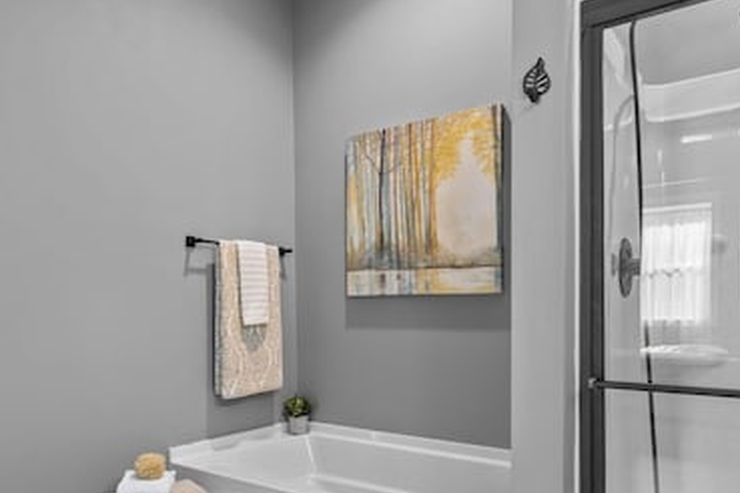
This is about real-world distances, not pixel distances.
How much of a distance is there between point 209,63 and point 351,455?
1.94m

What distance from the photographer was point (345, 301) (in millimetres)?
3146

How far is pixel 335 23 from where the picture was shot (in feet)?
10.9

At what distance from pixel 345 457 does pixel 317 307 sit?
763 mm

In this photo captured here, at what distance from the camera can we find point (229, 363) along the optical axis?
281 centimetres

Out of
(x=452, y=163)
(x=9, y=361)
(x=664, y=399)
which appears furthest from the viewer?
(x=452, y=163)

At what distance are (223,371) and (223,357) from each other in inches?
2.5

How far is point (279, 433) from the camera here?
313 centimetres

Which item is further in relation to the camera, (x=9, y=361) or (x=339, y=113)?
(x=339, y=113)

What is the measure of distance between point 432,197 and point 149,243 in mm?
1222

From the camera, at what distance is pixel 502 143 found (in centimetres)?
274

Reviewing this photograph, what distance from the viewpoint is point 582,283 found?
1.70 m

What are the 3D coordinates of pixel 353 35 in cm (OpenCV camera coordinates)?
(-8, -102, 323)

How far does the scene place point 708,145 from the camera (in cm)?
156

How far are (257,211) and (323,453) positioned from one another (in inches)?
49.0

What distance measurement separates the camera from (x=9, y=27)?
2206mm

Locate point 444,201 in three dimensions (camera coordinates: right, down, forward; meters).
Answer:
(0.32, -0.19, 2.83)

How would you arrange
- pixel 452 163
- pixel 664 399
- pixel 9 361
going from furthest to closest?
pixel 452 163, pixel 9 361, pixel 664 399

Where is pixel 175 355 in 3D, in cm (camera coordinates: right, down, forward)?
(-83, 47, 267)

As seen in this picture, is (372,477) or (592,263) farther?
(372,477)

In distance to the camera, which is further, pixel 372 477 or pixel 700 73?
pixel 372 477

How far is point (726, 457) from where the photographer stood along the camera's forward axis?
1.48m

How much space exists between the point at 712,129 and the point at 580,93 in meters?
0.33
